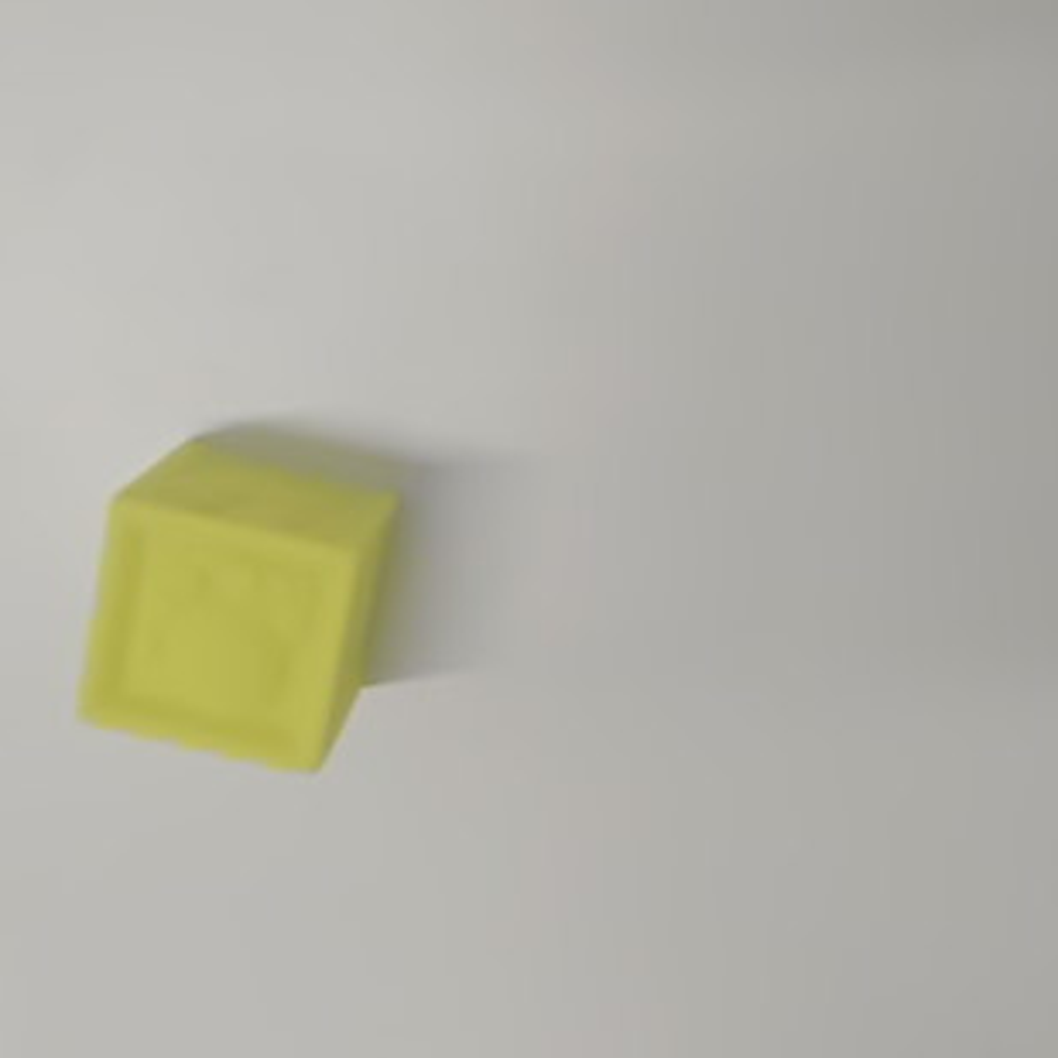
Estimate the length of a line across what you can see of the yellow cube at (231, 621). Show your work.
Physical span ~ 6.9 cm
Edges: (204, 746), (266, 465)
Span in the image = sqrt((266 - 204)**2 + (746 - 465)**2) = 288 px
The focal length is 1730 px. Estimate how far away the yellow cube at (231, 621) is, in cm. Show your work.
Depth = focal length * physical span / span in the image = 1730 * 6.9 / 288 = 41.4 cm
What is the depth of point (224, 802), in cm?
44.9
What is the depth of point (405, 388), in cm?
41.7
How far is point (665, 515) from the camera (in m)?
0.424
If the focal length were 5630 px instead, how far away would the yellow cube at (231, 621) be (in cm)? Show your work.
Depth = focal length * physical span / span in the image = 5630 * 6.9 / 288 = 134.9 cm
